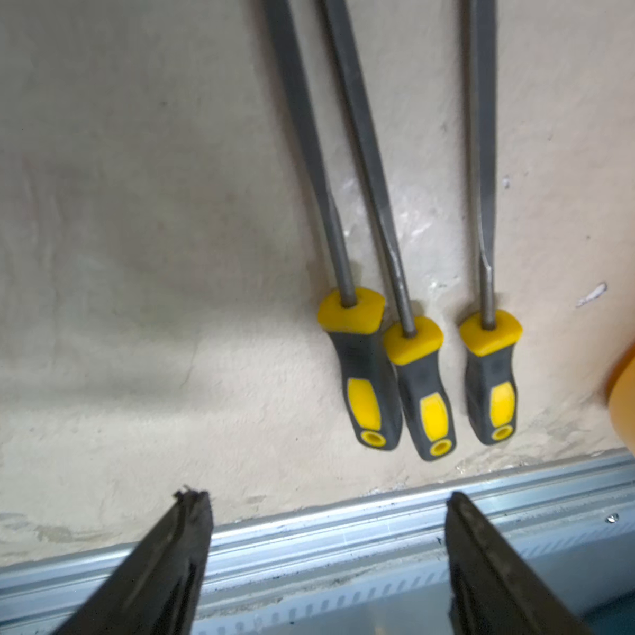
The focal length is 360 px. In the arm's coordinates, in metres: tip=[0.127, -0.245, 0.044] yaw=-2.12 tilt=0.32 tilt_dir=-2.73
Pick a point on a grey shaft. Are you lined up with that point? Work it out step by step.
Grey shaft: at (341, 34)
Spot straight below the gripper: (305, 410)
Offset right in the image ≈ 0.009 m
Offset up in the image ≈ 0.096 m
Image right, in the arm's axes = (cos(yaw), sin(yaw)) = (cos(-2.12), sin(-2.12)) = (-0.522, -0.853)
Image up, in the arm's axes = (-sin(yaw), cos(yaw)) = (0.853, -0.522)
Move = offset right · image right + offset up · image up = 0.009 · (-0.522, -0.853) + 0.096 · (0.853, -0.522) = (0.077, -0.058) m
Goal = tip + move = (0.127, -0.245) + (0.077, -0.058) = (0.204, -0.303) m
Length of the move = √(0.077² + (-0.058)²) = 0.096 m
Lined up (within 0.02 m)? 0.096 ≥ 0.02, so no
